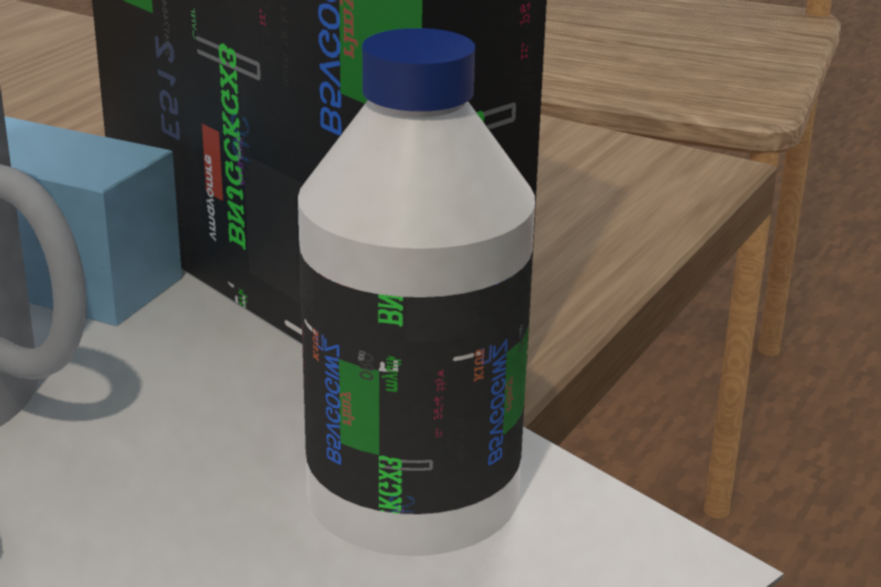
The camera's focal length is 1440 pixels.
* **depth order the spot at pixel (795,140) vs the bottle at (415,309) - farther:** the spot at pixel (795,140)
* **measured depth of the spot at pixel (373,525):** 41.9 centimetres
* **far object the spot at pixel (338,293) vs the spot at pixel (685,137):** the spot at pixel (685,137)
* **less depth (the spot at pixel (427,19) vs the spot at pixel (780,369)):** the spot at pixel (427,19)
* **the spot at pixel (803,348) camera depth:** 192.0 centimetres
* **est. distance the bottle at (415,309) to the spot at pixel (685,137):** 105.3 centimetres
